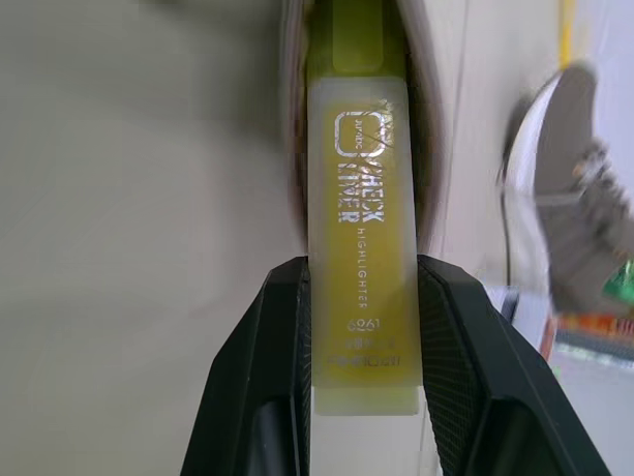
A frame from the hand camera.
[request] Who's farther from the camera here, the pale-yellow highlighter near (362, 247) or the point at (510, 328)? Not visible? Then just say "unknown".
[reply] the pale-yellow highlighter near (362, 247)
